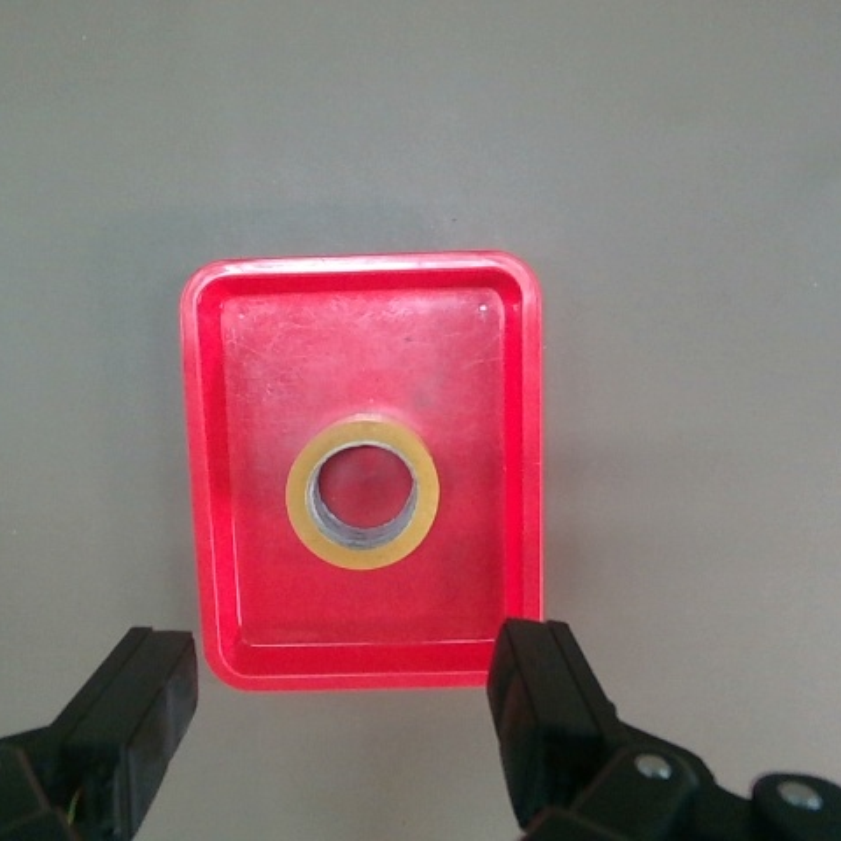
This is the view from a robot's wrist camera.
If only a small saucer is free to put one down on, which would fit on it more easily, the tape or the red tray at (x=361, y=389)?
the tape

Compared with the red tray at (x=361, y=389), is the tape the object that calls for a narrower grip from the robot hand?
yes

